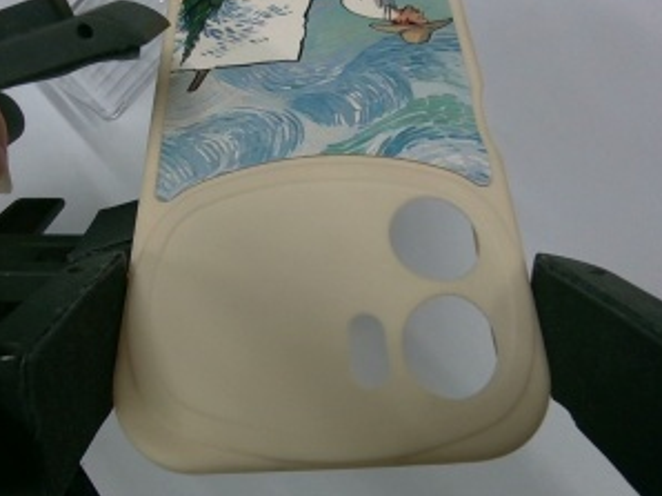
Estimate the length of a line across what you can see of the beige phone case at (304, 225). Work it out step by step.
Real size: about 6.8 cm
Edge pixels: (138, 225), (514, 225)
Apparent size = 514 - 138 = 376 px
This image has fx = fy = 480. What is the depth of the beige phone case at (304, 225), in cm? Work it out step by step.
Depth = focal length * real size / apparent size = 480 * 6.8 / 376 = 8.7 cm
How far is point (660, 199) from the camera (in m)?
0.218
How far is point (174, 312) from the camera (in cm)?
8.2
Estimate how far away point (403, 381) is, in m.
0.078
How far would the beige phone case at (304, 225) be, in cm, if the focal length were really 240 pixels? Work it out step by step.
Depth = focal length * real size / apparent size = 240 * 6.8 / 376 = 4.3 cm
